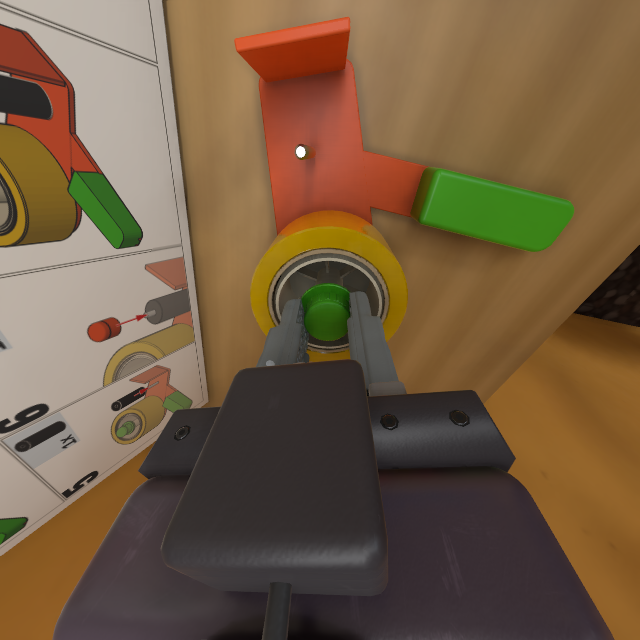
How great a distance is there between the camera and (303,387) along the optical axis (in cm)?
5.1

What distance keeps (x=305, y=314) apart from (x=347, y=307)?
0.026 meters

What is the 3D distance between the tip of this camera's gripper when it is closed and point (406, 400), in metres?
0.096

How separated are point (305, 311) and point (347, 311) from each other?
26mm

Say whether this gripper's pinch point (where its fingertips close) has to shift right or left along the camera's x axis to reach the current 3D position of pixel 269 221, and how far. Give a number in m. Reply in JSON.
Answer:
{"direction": "left", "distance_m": 0.044}

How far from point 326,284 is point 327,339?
36mm

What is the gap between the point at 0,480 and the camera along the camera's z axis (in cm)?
15.7

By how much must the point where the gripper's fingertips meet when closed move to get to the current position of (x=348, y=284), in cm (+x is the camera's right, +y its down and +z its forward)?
(1.9, -2.6, 4.6)

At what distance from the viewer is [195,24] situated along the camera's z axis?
0.129 m

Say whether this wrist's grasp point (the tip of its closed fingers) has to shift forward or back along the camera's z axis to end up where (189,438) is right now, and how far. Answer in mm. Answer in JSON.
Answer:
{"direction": "back", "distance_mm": 88}

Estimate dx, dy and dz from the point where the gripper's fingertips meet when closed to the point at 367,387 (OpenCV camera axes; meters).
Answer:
(0.012, 0.029, -0.071)

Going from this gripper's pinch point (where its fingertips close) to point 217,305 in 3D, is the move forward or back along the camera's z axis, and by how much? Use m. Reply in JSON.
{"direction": "forward", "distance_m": 0.074}

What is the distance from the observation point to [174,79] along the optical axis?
5.59 inches

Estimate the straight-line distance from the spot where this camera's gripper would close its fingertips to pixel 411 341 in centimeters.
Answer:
12.8

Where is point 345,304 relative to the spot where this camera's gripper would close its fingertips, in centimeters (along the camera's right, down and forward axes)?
(1.0, -0.5, -1.3)

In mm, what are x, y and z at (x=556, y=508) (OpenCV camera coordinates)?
(387, 309, 391)

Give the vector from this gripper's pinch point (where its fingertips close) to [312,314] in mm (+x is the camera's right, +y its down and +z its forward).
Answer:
(-10, 1, -13)

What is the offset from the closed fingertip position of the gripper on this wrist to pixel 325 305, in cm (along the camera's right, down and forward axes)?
(-0.2, -0.4, -1.7)

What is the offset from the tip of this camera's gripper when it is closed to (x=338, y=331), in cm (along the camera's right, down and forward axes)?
(0.6, 1.2, -0.7)

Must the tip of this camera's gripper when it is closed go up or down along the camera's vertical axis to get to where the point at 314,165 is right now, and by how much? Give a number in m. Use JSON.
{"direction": "up", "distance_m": 0.099}
